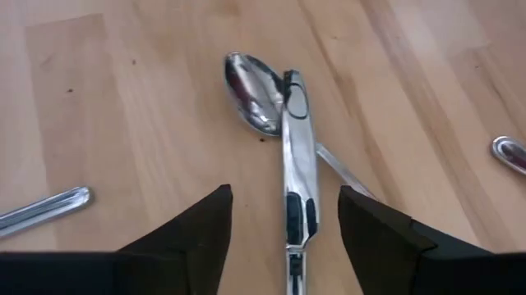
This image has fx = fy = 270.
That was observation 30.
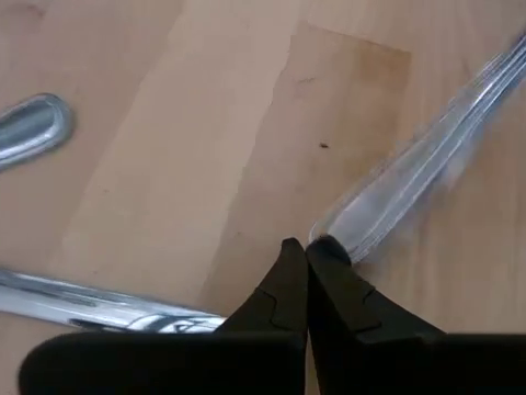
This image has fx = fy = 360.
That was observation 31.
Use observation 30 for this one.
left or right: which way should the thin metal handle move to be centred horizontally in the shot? right
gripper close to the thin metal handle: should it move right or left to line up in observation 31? left
